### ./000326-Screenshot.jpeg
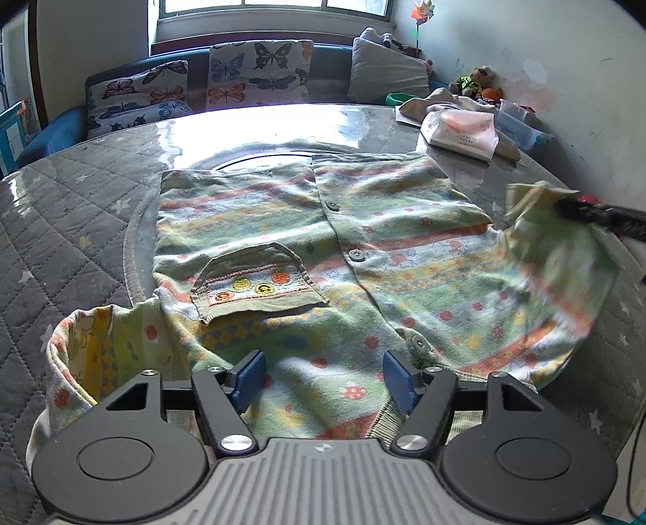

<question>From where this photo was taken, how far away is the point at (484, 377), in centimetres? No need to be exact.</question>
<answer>Close to 17cm.</answer>
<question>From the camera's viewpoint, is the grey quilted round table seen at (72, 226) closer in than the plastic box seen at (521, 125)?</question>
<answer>Yes</answer>
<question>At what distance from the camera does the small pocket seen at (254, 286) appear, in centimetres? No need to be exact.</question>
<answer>Somewhere near 20cm.</answer>
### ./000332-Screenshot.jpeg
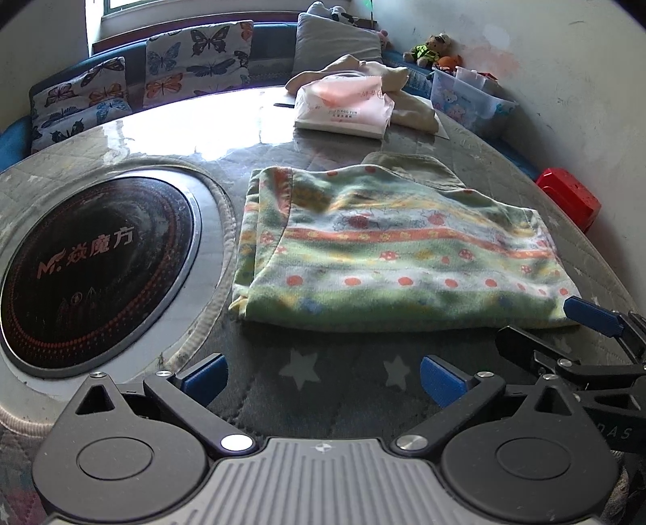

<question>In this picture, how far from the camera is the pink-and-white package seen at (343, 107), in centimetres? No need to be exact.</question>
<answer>It's about 33cm away.</answer>
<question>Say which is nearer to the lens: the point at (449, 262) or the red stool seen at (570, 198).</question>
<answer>the point at (449, 262)</answer>
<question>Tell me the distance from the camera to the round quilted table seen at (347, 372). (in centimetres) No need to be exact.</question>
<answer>Roughly 17cm.</answer>
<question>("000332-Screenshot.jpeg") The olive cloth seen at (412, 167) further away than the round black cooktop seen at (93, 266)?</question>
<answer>Yes</answer>
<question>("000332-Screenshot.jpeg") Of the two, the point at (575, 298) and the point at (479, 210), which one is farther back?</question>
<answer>The point at (479, 210), it's more distant.</answer>
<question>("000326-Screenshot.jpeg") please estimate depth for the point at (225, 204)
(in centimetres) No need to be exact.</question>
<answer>It's 27cm away.</answer>
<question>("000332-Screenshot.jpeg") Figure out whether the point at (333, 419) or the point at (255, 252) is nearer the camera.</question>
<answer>The point at (333, 419), by the look of it.</answer>
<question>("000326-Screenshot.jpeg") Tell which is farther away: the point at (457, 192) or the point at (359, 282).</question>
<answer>The point at (457, 192), it's more distant.</answer>
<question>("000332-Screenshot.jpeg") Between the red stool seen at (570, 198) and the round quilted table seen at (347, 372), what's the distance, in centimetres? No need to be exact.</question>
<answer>Straight line: 126cm.</answer>
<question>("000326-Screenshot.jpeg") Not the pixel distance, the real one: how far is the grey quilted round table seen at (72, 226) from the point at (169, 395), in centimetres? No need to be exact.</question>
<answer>It comes to 28cm.</answer>
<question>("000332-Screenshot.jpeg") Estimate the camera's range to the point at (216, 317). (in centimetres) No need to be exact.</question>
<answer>Maybe 18cm.</answer>
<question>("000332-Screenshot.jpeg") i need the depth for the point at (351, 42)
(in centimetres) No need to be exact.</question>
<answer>Roughly 144cm.</answer>
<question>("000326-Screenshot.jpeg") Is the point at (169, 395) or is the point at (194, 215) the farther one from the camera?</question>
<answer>I think the point at (194, 215).</answer>
